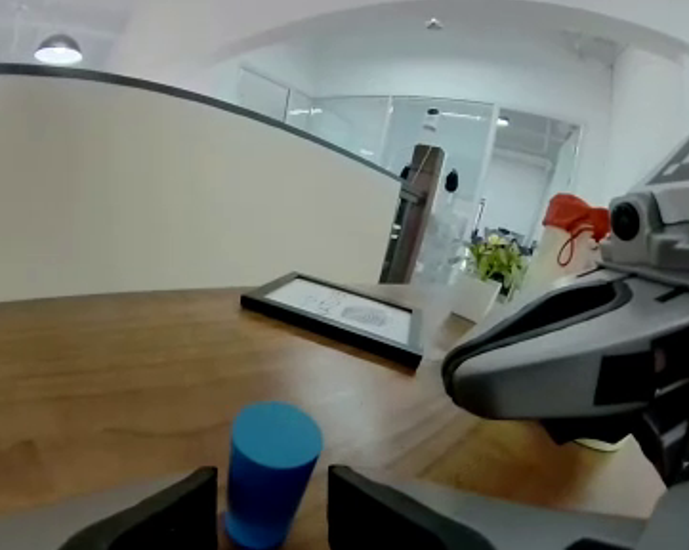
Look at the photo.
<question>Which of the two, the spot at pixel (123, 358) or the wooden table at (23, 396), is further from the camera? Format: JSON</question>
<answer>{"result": "spot at pixel (123, 358)"}</answer>
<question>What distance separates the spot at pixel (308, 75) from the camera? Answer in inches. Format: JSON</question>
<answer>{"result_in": 146.6}</answer>
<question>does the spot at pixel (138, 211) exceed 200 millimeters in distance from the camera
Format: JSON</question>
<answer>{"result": true}</answer>
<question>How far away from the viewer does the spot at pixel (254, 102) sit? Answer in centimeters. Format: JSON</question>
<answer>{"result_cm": 341.0}</answer>
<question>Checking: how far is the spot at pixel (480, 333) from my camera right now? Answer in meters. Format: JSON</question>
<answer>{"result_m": 0.129}</answer>
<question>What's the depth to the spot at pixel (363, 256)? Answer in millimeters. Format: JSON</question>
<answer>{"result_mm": 1011}</answer>
